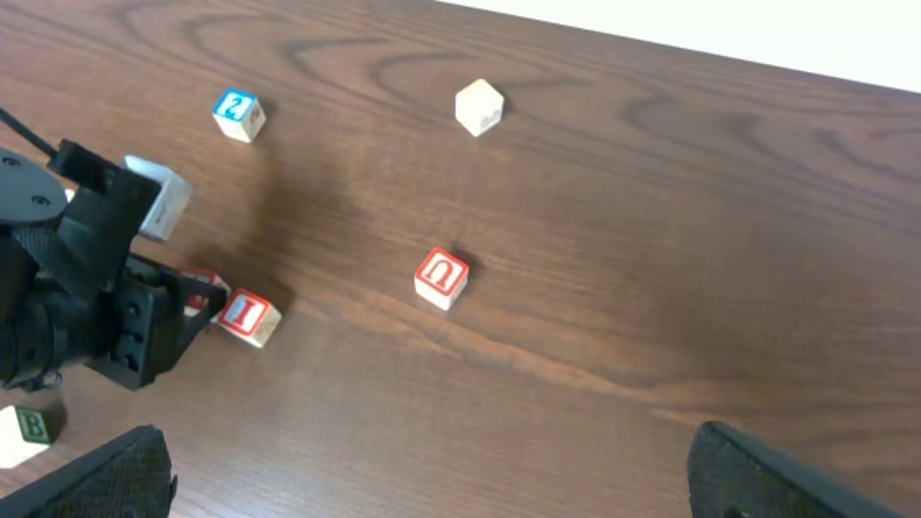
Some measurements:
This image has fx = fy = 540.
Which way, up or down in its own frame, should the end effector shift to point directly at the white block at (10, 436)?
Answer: down
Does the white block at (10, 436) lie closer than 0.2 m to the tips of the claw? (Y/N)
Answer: N
